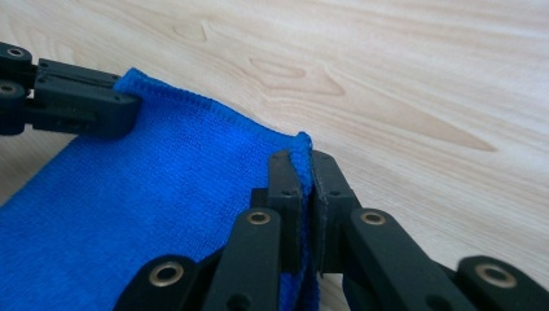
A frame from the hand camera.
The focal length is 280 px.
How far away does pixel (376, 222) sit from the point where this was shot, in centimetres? Around 7 centimetres
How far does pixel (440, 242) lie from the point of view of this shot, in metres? Around 0.11 metres
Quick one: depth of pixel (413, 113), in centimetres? Around 14 centimetres
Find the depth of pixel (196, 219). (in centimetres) Around 11 centimetres
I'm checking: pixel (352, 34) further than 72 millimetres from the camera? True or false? True
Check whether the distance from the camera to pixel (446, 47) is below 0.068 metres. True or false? False
